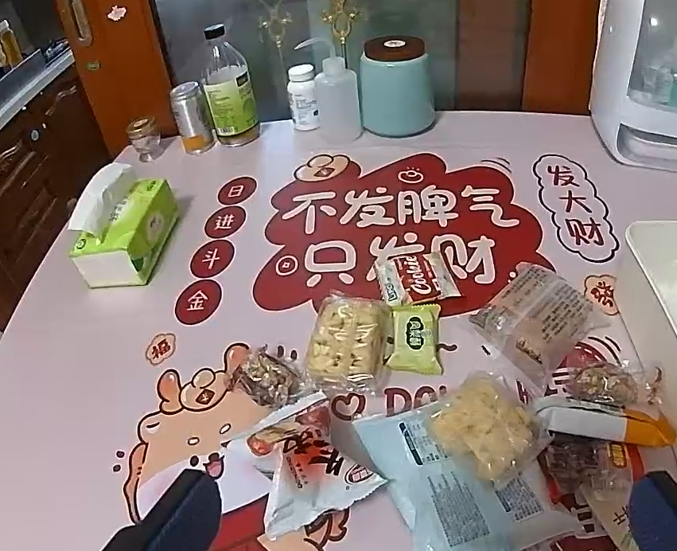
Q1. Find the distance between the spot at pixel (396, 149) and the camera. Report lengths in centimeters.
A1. 69.5 cm

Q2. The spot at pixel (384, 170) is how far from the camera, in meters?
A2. 0.657 m

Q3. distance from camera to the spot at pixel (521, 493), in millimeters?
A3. 306 mm

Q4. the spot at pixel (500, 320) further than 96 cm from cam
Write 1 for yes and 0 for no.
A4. 0

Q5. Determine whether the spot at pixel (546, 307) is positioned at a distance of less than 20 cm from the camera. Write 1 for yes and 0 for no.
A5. 0

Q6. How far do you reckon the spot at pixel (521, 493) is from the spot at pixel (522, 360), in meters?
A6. 0.122 m

